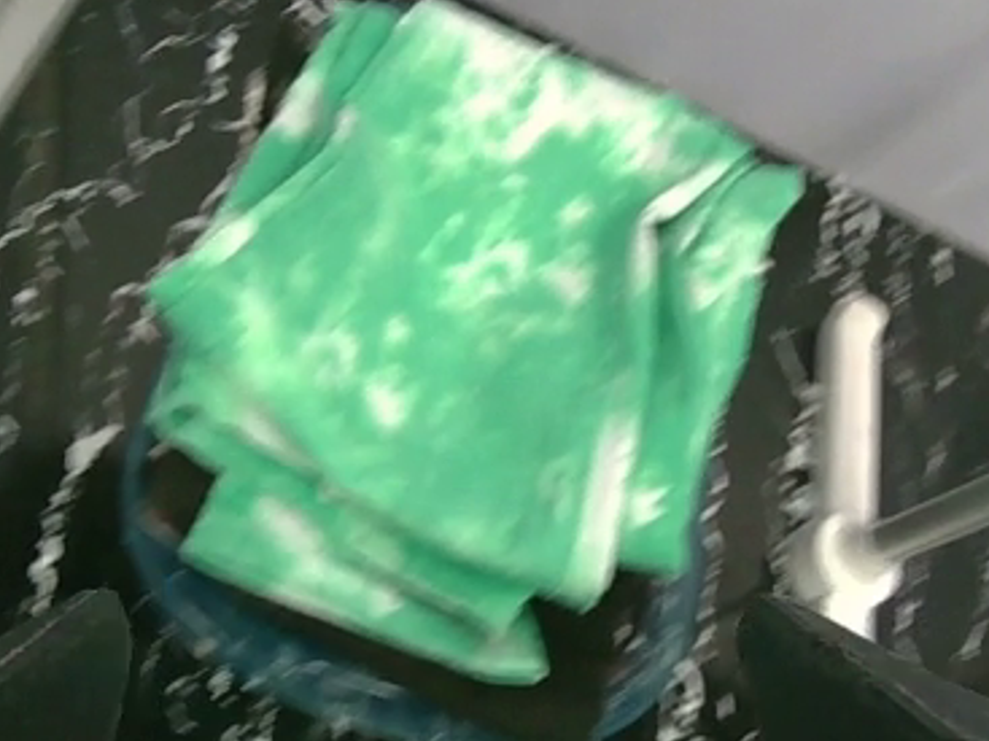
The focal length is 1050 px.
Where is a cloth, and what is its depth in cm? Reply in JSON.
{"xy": [462, 305], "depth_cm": 44.8}
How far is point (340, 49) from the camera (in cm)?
47.0
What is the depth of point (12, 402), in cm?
48.5
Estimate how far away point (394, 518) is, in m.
0.388
